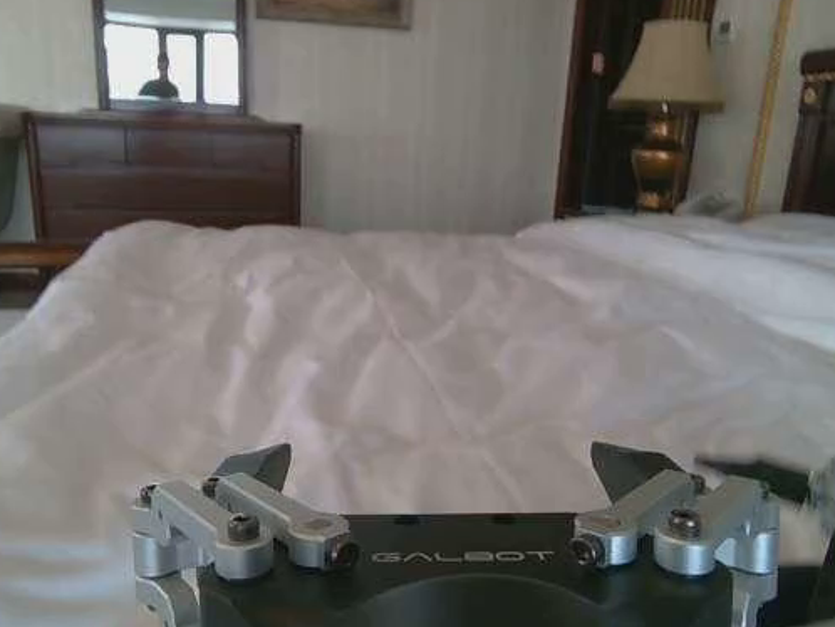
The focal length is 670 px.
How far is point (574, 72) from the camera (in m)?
3.69
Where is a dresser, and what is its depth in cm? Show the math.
Position in the image: (108, 170)
Endpoints: (31, 176), (299, 176)
Span in the image = 299 − 31 = 268 px
Physical span ≈ 113.5 cm
Distance = focal length × physical span ÷ span in the image = 670 × 113.5 ÷ 268 = 283.8 cm
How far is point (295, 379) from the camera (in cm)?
68.7
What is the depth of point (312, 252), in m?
1.30
